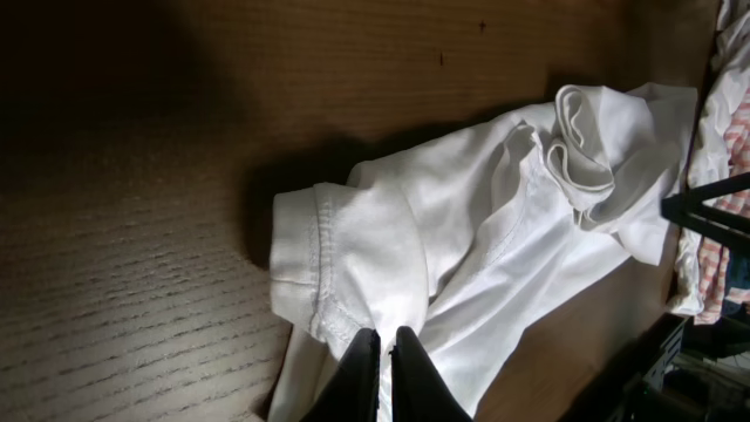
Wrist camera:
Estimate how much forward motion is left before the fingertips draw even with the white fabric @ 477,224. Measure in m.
Approx. 0.102 meters.

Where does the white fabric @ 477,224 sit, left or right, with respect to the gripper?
Right.

